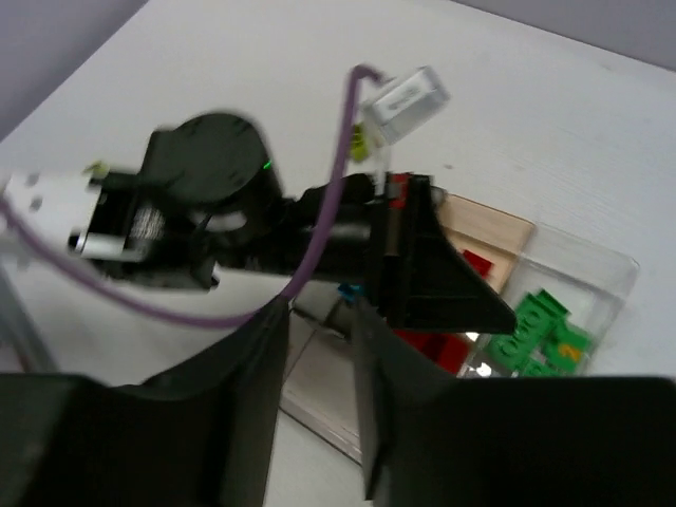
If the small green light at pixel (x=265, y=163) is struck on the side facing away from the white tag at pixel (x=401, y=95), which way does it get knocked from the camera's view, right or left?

right

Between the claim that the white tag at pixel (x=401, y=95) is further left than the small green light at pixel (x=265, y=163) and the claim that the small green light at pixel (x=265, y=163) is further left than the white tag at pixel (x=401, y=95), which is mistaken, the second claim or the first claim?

the first claim

